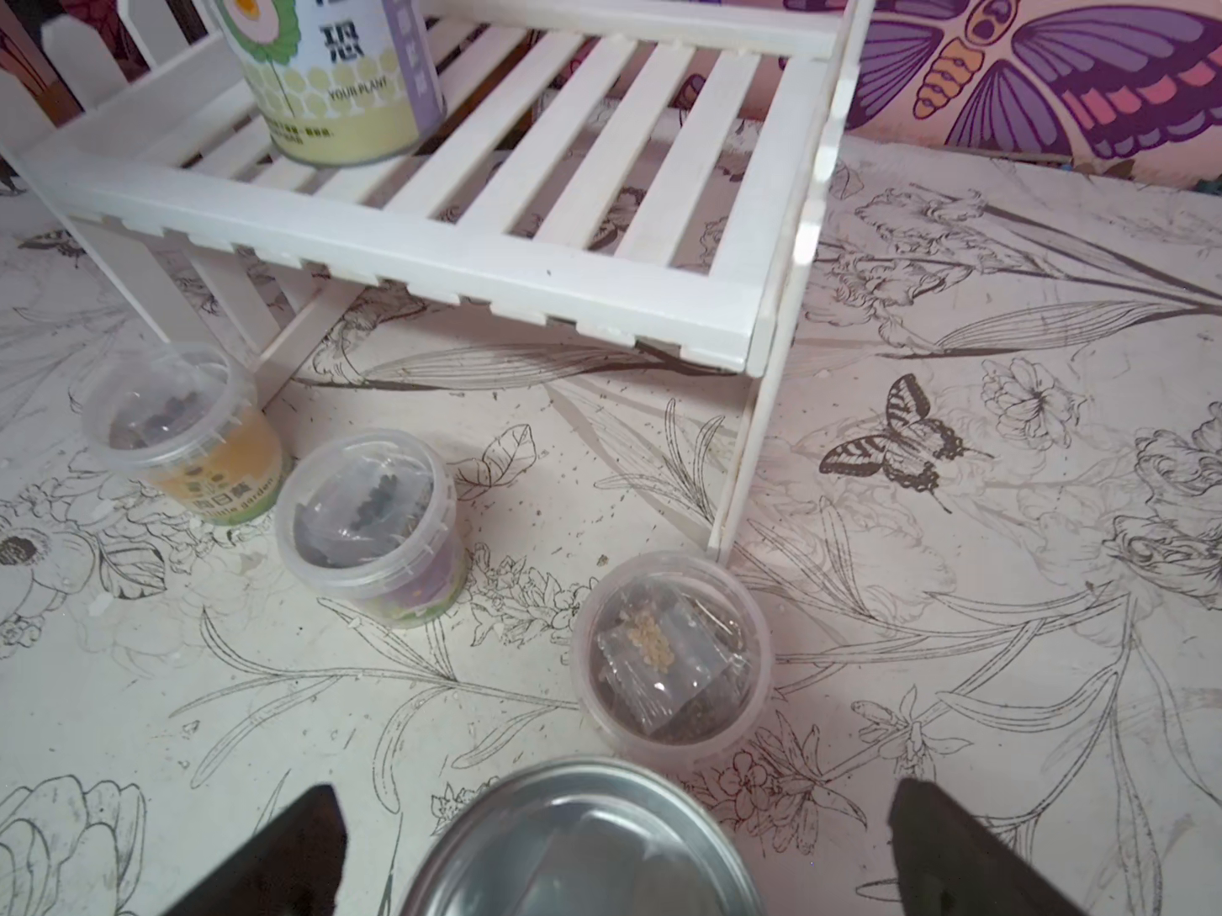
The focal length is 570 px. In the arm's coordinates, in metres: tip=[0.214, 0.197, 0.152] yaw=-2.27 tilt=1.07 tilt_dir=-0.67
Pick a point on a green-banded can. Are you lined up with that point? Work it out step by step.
Green-banded can: at (579, 891)
Spot straight below the gripper: (628, 839)
Offset right in the picture ≈ -0.010 m
Offset up in the picture ≈ -0.008 m
Picture right, in the arm's axes = (cos(yaw), sin(yaw)) = (cos(-2.27), sin(-2.27)) = (-0.644, -0.765)
Picture up, in the arm's axes = (-sin(yaw), cos(yaw)) = (0.765, -0.644)
Move = offset right × picture right + offset up × picture up = -0.010 × (-0.644, -0.765) + (-0.008) × (0.765, -0.644) = (0.000, 0.013) m
Target = tip + move = (0.214, 0.197) + (0.000, 0.013) = (0.214, 0.210) m
Distance to move = √(0.000² + 0.013²) = 0.013 m
Lined up (within 0.02 m)? 0.013 < 0.02, so yes
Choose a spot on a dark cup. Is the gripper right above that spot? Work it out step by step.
Dark cup: at (369, 525)
Spot straight below the gripper: (628, 839)
Offset right in the picture ≈ -0.106 m
Offset up in the picture ≈ 0.108 m
Picture right, in the arm's axes = (cos(yaw), sin(yaw)) = (cos(-2.27), sin(-2.27)) = (-0.644, -0.765)
Picture up, in the arm's axes = (-sin(yaw), cos(yaw)) = (0.765, -0.644)
Move = offset right × picture right + offset up × picture up = -0.106 × (-0.644, -0.765) + 0.108 × (0.765, -0.644) = (0.151, 0.012) m
Target = tip + move = (0.214, 0.197) + (0.151, 0.012) = (0.365, 0.209) m
Distance to move = √(0.151² + 0.012²) = 0.151 m
Lined up (within 0.02 m)? 0.151 ≥ 0.02, so no
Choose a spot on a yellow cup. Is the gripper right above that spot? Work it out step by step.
Yellow cup: at (186, 437)
Spot straight below the gripper: (628, 839)
Offset right in the picture ≈ -0.195 m
Offset up in the picture ≈ 0.146 m
Picture right, in the arm's axes = (cos(yaw), sin(yaw)) = (cos(-2.27), sin(-2.27)) = (-0.644, -0.765)
Picture up, in the arm's axes = (-sin(yaw), cos(yaw)) = (0.765, -0.644)
Move = offset right × picture right + offset up × picture up = -0.195 × (-0.644, -0.765) + 0.146 × (0.765, -0.644) = (0.237, 0.055) m
Target = tip + move = (0.214, 0.197) + (0.237, 0.055) = (0.451, 0.252) m
Distance to move = √(0.237² + 0.055²) = 0.243 m
Lined up (within 0.02 m)? 0.243 ≥ 0.02, so no
